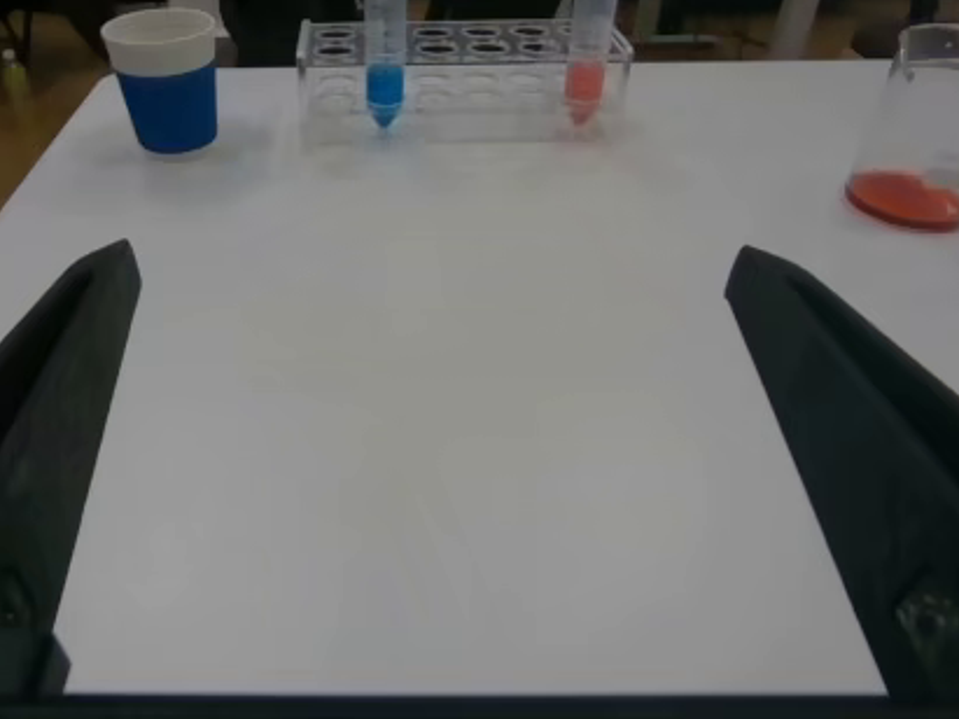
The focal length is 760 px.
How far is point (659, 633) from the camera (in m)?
0.262
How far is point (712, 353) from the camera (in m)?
0.378
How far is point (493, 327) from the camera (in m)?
0.397
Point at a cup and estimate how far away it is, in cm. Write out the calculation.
Pixel: (178, 103)
Edges: (156, 10), (161, 153)
Apparent size = sqrt((161 - 156)^2 + (153 - 10)^2) = 143 px
True size ≈ 10.3 cm
Distance from the camera = focal length * true size / apparent size = 760 * 10.3 / 143 = 54.7 cm
